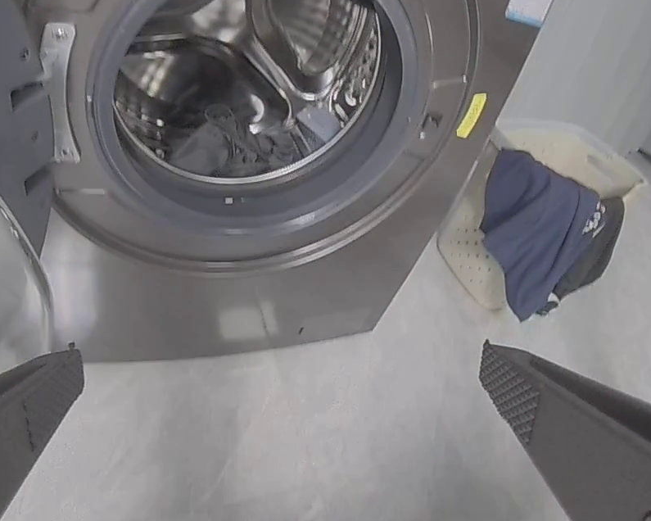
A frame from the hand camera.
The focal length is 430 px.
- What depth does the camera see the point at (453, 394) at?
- 79.1 centimeters or so.
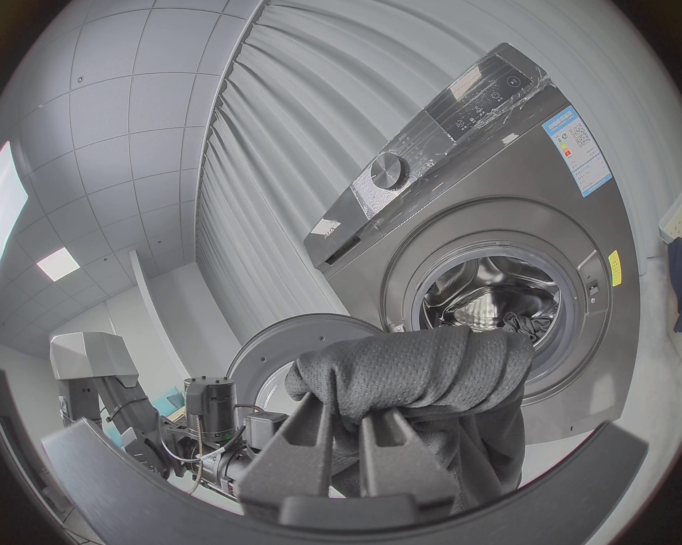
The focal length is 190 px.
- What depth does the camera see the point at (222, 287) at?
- 285.4 centimeters or so.
